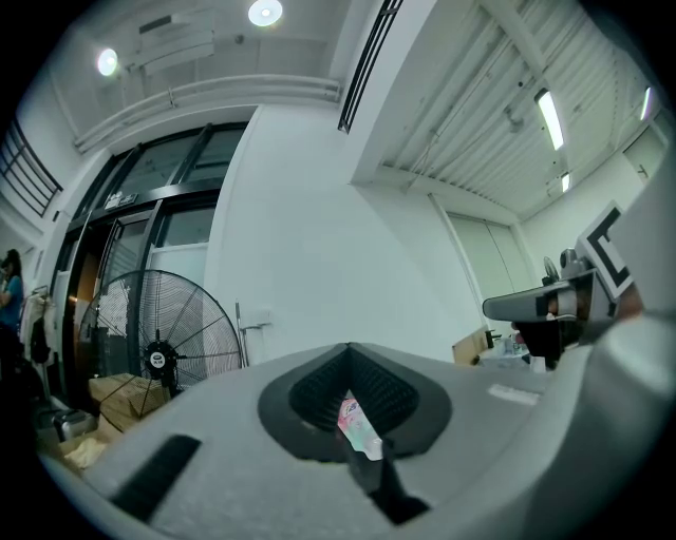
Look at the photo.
Let me know the depth of pixel (364, 246). Write numbers in words.
one hundred twenty centimetres

How much distance separates the camera from pixel (305, 289)? Write numbers in words.
ninety-six centimetres

Camera-to-pixel (287, 135) range? Write numbers in words.
one hundred fifty-three centimetres

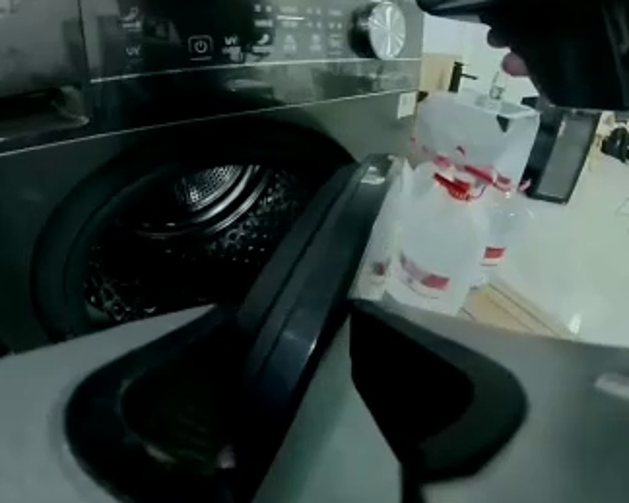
Let me know the depth of pixel (80, 201). Write numbers in words.
twenty centimetres

How much distance separates the camera from pixel (88, 162)? Write numbers in words.
nineteen centimetres

Camera-to-pixel (66, 72) range? Write numbers in words.
fourteen centimetres

